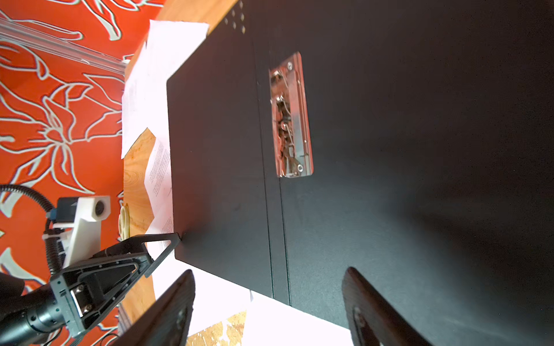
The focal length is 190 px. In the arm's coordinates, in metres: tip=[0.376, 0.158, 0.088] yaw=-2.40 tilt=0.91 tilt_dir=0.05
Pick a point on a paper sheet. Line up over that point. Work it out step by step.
Paper sheet: pixel (158, 167)
Where the gripper would land: (333, 244)
Error right in the picture ≈ -0.380 m
Error up in the picture ≈ 0.069 m
Picture right, in the arm's axes = (cos(yaw), sin(yaw)) = (cos(-2.40), sin(-2.40)) = (-0.737, -0.675)
Picture up, in the arm's axes = (-sin(yaw), cos(yaw)) = (0.675, -0.737)
Move = error right × picture right + error up × picture up = -0.380 × (-0.737, -0.675) + 0.069 × (0.675, -0.737) = (0.327, 0.206) m
Goal = tip + move = (0.376, 0.158) + (0.327, 0.206) = (0.703, 0.364) m
Distance to move = √(0.327² + 0.206²) = 0.386 m
Already lined up (within 0.02 m)? 0.386 ≥ 0.02, so no
